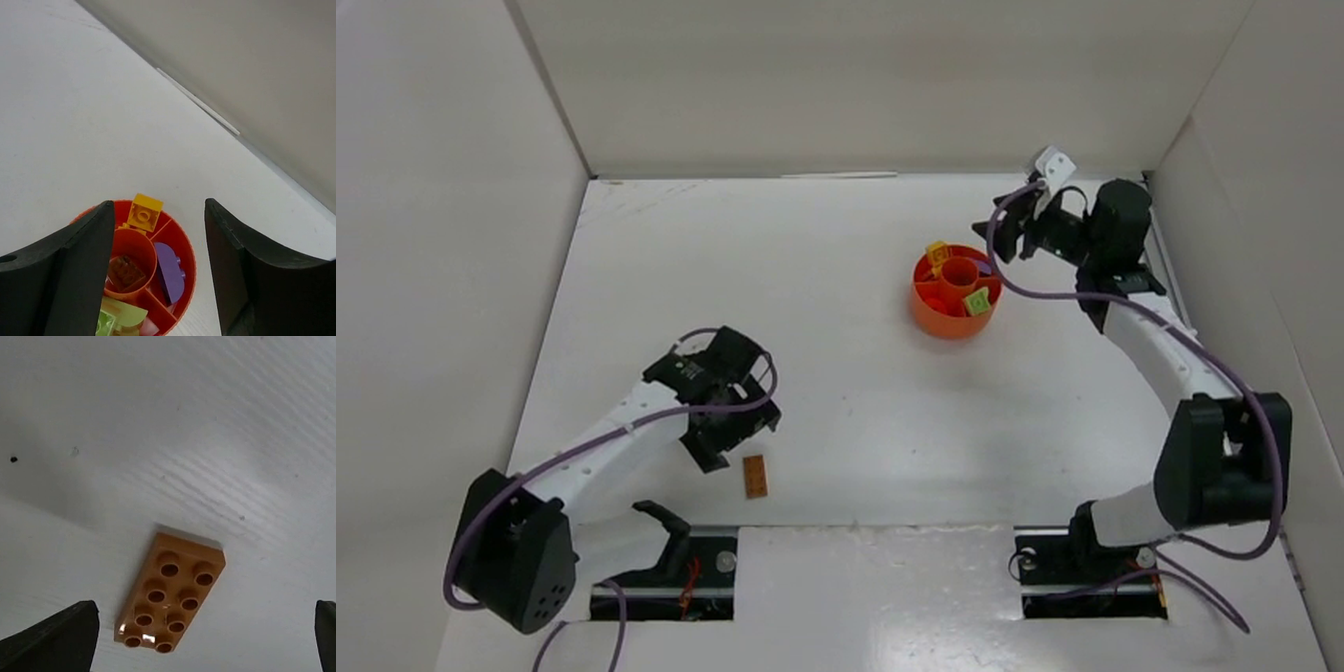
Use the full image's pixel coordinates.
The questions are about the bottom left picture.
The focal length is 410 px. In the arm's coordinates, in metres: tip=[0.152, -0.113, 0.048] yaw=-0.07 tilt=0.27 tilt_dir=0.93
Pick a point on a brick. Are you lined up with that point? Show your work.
Brick: at (171, 590)
Spot straight below the gripper: (194, 556)
Error right in the image ≈ -0.012 m
Error up in the image ≈ -0.018 m
Image right, in the arm's axes = (cos(yaw), sin(yaw)) = (cos(-0.07), sin(-0.07)) = (0.998, -0.070)
Image up, in the arm's axes = (-sin(yaw), cos(yaw)) = (0.070, 0.998)
Move = error right × image right + error up × image up = -0.012 × (0.998, -0.070) + (-0.018) × (0.070, 0.998) = (-0.013, -0.017) m
Target = tip + move = (0.152, -0.113) + (-0.013, -0.017) = (0.139, -0.130) m
Distance to move = √((-0.013)² + (-0.017)²) = 0.021 m
Lined up (within 0.02 m)? 0.021 ≥ 0.02, so no
